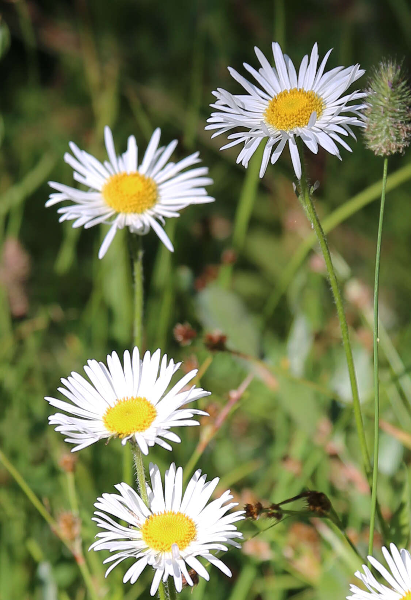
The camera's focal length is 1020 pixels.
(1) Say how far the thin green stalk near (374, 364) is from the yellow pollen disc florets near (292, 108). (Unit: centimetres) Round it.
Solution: Around 5 cm
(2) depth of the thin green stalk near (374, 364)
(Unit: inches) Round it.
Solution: Around 7 in
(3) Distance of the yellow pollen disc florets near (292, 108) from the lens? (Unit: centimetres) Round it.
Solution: Around 20 cm
